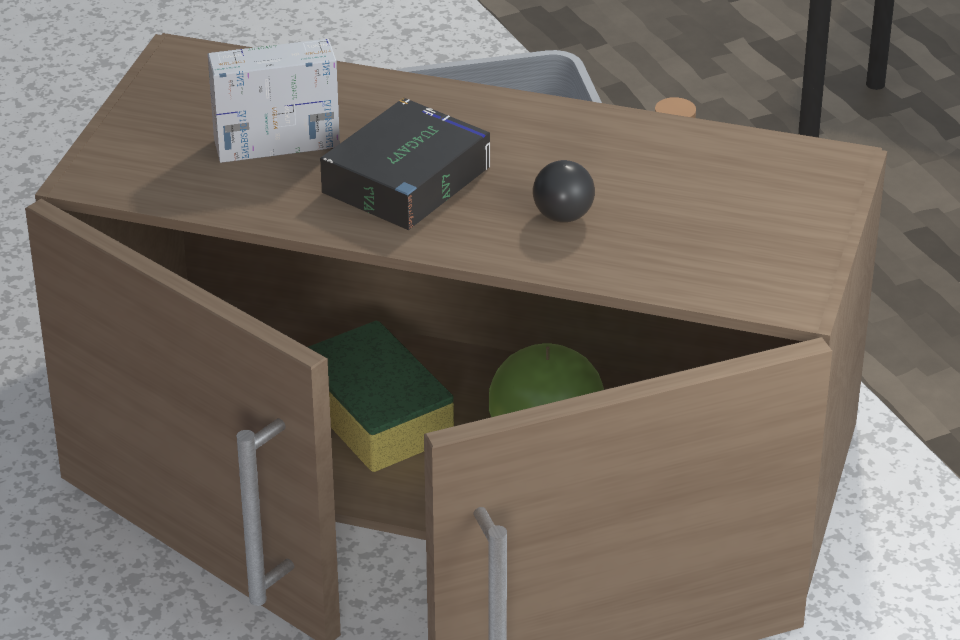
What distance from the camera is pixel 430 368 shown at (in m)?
1.907

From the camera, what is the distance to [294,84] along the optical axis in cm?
169.1

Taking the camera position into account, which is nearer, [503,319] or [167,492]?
[167,492]

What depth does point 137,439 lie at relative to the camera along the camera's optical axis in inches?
67.83

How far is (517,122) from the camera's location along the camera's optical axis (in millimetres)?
1754

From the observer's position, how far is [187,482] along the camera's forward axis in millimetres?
1706

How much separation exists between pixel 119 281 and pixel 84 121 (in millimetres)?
567

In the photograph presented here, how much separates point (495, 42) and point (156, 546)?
689mm

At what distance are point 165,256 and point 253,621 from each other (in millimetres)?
333

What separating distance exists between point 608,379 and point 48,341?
0.415 meters

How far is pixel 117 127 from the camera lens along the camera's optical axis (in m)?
1.750

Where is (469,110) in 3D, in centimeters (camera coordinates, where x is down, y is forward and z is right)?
(-14.2, 176.5, -0.7)

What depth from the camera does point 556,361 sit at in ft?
5.884

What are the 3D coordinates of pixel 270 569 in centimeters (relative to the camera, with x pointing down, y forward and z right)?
(16.2, 168.8, -13.6)

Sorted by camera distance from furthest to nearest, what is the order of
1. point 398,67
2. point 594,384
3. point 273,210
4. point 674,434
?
point 398,67
point 594,384
point 273,210
point 674,434

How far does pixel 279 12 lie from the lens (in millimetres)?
2320

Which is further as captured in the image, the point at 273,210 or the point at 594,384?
the point at 594,384
